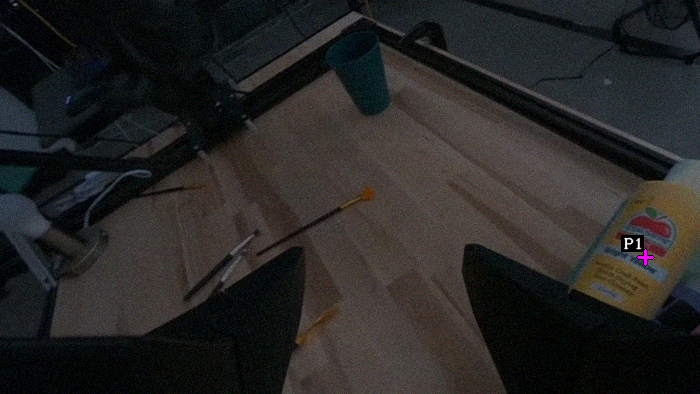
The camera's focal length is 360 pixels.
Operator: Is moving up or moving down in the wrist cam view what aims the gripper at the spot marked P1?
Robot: Down.
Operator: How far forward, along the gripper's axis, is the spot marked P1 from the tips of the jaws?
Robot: Around 104 mm.
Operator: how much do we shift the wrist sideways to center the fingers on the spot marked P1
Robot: 176 mm right.
